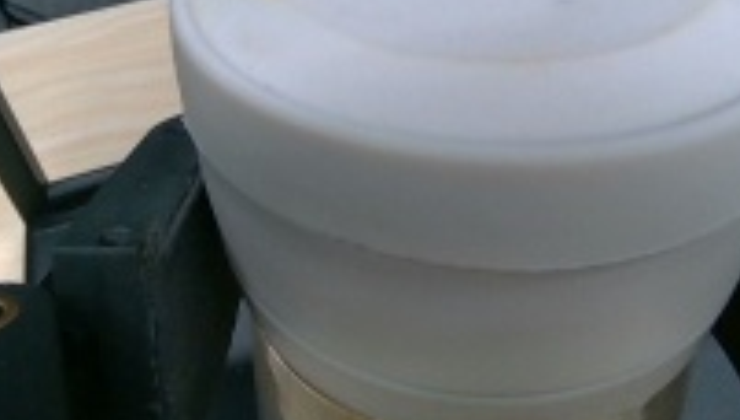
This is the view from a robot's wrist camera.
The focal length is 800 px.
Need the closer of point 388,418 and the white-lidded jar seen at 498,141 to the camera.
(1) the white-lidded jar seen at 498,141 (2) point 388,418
(1)

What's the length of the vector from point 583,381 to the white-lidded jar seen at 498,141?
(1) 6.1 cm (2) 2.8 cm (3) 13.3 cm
(2)

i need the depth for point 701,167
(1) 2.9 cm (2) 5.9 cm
(2)

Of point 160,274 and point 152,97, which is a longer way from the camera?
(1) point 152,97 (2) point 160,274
(1)

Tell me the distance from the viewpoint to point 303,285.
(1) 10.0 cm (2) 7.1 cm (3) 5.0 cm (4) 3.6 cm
(2)

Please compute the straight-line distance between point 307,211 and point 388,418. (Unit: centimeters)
2.5 cm.

